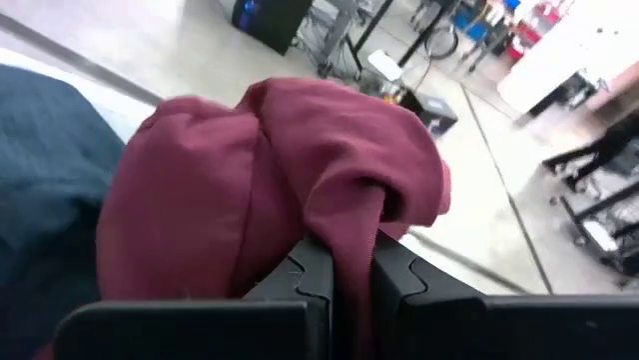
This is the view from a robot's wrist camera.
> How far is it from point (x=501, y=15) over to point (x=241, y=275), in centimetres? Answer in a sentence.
That's roughly 559 cm.
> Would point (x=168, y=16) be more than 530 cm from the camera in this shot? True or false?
false
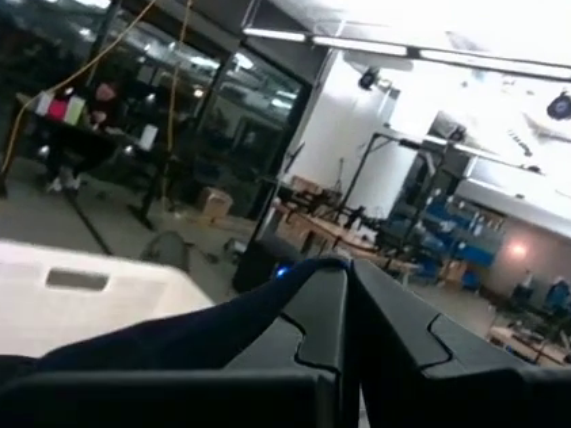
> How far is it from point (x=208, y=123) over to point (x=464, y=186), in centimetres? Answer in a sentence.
That's roughly 285 cm.
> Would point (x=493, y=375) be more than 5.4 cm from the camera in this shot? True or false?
false
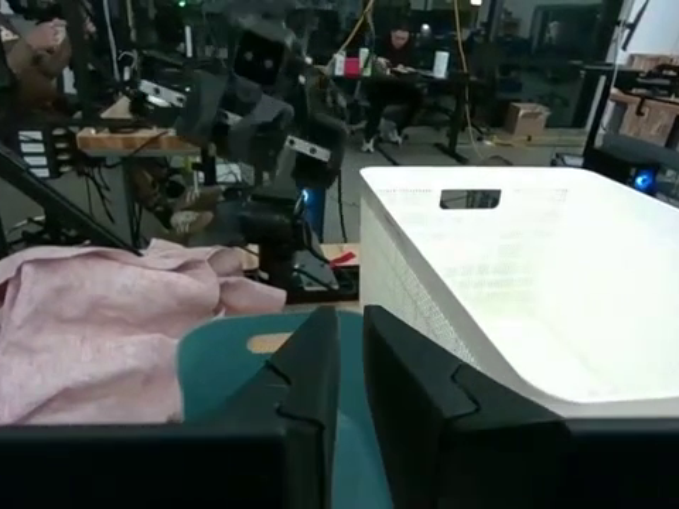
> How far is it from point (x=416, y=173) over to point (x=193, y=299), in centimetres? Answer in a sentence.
That's roughly 29 cm.
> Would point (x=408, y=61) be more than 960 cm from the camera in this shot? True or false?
false
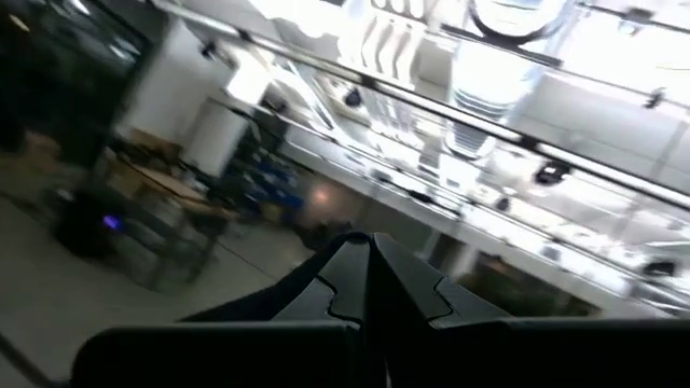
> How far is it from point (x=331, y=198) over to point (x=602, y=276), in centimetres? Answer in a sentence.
That's roughly 350 cm.
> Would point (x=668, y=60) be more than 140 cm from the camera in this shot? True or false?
true
